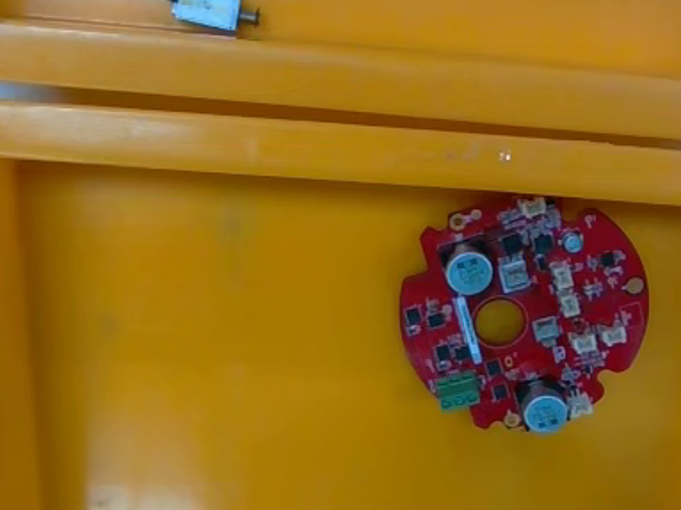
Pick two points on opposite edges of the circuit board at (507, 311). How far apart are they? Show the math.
Actual size ≈ 9.3 cm
Endpoints: (400, 302), (646, 324)
Size in the image = sqrt((646 - 400)^2 + (324 - 302)^2) = 247 px
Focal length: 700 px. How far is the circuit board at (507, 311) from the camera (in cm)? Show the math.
Depth = focal length * actual size / size in the image = 700 * 9.3 / 247 = 26.4 cm
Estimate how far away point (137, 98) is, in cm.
18.5
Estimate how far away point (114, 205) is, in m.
0.254
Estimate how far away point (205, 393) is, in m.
0.281
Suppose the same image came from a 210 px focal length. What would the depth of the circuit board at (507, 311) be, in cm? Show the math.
Depth = focal length * actual size / size in the image = 210 * 9.3 / 247 = 7.9 cm
